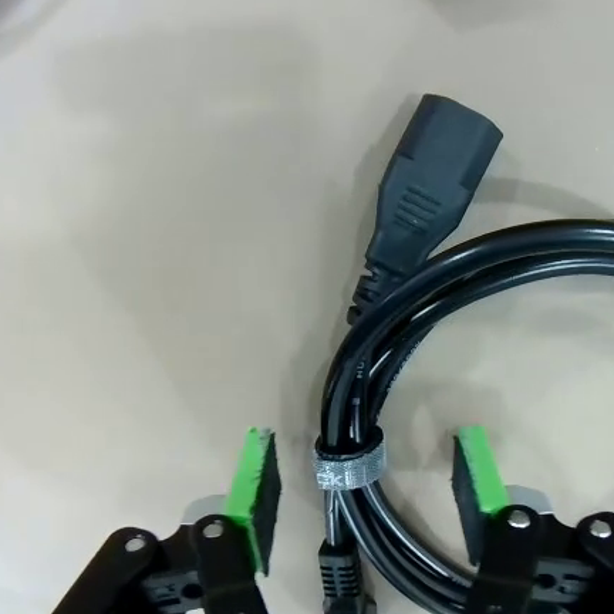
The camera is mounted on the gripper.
Along its longest axis, how long is the black plug at column 448, row 142? Answer: Lengthwise, the black plug at column 448, row 142 comes in at around 0.055 m.
How wide is the black plug at column 448, row 142, for grasping purposes? Answer: From the image, the width of the black plug at column 448, row 142 is estimated at 0.019 m.
What's the range from the camera to the black plug at column 448, row 142? Answer: The estimated depth of the black plug at column 448, row 142 from the camera is 0.117 m.
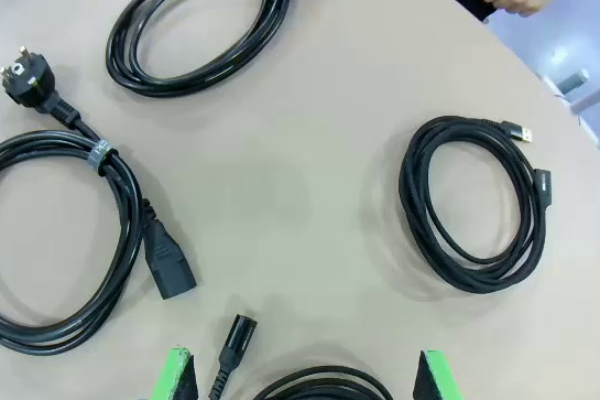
Along its longest axis, how long is the small plug at column 174, row 278? Answer: Lengthwise, the small plug at column 174, row 278 comes in at around 0.057 m.
What's the range from the camera to the small plug at column 174, row 278? Answer: The estimated depth of the small plug at column 174, row 278 from the camera is 0.233 m.
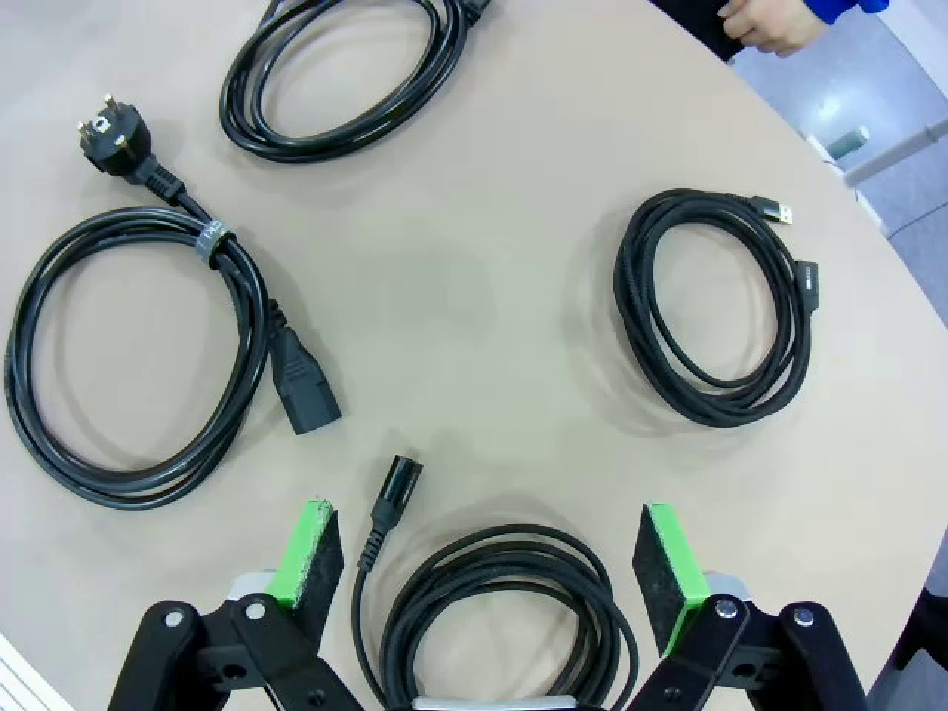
What's the range from the camera to the small plug at column 301, row 384? Answer: The estimated depth of the small plug at column 301, row 384 from the camera is 0.232 m.
